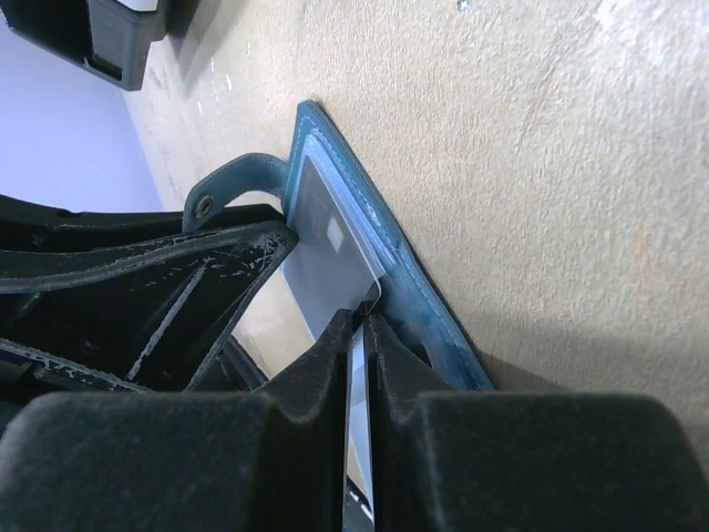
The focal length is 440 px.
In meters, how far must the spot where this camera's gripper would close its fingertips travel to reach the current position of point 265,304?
0.16

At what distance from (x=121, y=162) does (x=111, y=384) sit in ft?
1.90

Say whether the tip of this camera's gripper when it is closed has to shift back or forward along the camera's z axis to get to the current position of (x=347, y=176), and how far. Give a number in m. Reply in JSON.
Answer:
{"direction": "back", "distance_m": 0.020}

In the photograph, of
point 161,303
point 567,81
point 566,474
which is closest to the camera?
point 566,474

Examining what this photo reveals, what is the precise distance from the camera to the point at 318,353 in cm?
10.2

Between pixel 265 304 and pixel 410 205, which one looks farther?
pixel 265 304

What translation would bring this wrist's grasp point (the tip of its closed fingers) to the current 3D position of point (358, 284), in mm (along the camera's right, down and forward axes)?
(0, -12, -5)

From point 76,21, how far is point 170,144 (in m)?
0.17

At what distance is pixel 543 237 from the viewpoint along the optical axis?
0.269 ft

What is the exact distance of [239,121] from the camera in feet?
0.68

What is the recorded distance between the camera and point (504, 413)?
0.03 m

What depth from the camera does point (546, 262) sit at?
0.274 feet

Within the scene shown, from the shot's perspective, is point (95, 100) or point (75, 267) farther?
point (95, 100)

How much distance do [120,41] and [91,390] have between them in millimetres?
169

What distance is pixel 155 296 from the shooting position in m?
0.15

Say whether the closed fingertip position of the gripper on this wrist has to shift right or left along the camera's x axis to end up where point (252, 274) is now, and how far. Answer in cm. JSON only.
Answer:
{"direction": "left", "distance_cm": 4.2}

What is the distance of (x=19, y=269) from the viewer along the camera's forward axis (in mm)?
126

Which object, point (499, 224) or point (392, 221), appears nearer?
point (499, 224)

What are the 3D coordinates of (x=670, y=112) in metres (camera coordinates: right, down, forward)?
(0.041, -0.021, 0.057)

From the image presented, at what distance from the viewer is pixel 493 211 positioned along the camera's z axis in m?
0.09

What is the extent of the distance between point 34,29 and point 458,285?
0.875 ft

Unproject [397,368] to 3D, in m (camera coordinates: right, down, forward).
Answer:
(0.007, 0.020, 0.092)

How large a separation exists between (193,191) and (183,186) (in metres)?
0.29

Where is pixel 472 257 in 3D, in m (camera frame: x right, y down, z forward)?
(0.026, -0.003, 0.101)

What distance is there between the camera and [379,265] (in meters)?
0.13

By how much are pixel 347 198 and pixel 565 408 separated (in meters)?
0.11

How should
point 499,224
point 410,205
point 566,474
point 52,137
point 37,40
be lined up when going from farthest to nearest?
point 52,137 → point 37,40 → point 410,205 → point 499,224 → point 566,474
